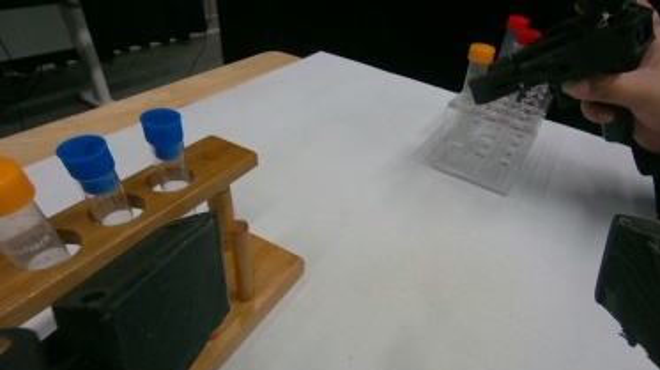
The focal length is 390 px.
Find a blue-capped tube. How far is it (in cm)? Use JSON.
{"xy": [84, 154], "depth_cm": 14.7}
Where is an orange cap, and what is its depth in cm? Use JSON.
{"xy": [16, 188], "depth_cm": 12.3}
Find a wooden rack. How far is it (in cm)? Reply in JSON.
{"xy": [264, 268], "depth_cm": 24.8}
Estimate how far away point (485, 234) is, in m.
0.325
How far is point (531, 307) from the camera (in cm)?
27.0
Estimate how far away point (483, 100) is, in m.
0.337
